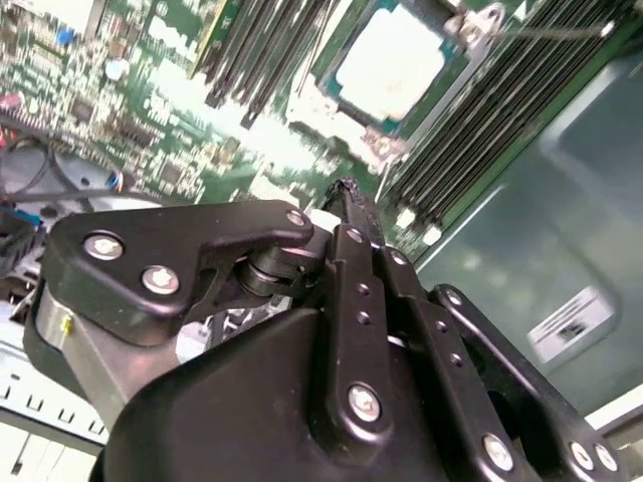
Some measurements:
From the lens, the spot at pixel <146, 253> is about 7.7 cm away.
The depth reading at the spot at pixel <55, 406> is 23.5 cm.
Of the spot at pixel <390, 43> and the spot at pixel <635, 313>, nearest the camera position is the spot at pixel <635, 313>.
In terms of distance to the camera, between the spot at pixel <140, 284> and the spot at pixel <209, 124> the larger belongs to the spot at pixel <209, 124>.
